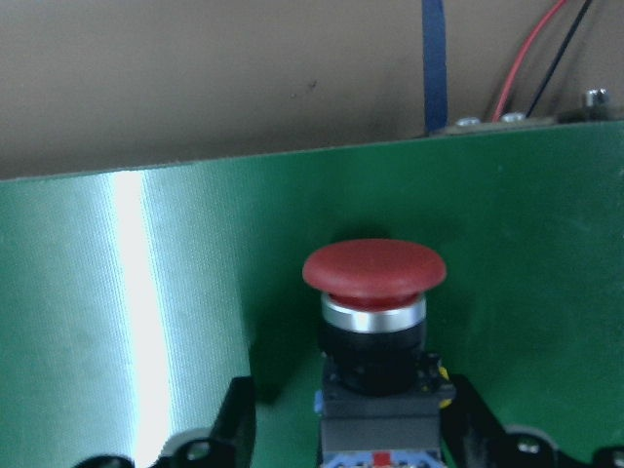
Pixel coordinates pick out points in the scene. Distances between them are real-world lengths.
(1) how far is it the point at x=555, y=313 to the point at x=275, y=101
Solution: Close to 145 mm.
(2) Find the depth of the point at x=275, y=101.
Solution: Estimated at 212 mm.
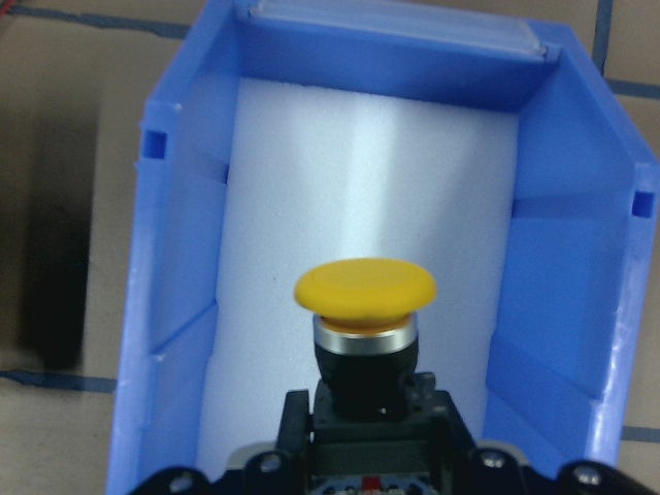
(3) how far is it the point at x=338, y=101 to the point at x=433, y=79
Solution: Close to 57 mm.
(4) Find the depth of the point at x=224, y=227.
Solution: Estimated at 289 mm.
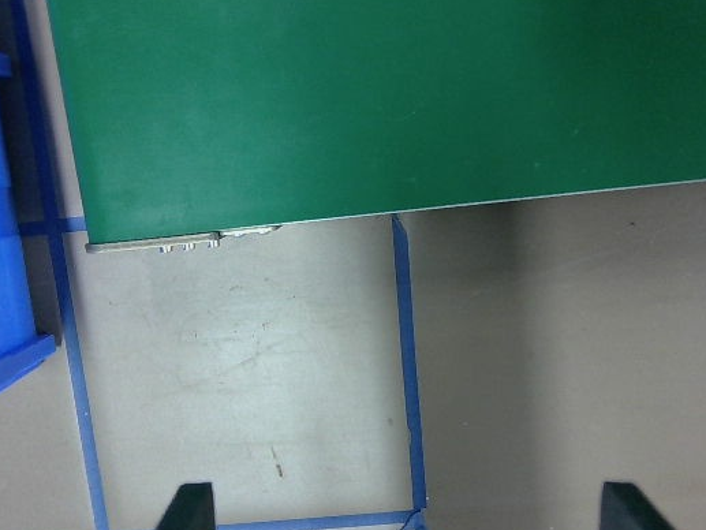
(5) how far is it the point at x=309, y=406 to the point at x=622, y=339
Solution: Close to 230 mm.
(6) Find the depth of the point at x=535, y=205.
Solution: Estimated at 435 mm.
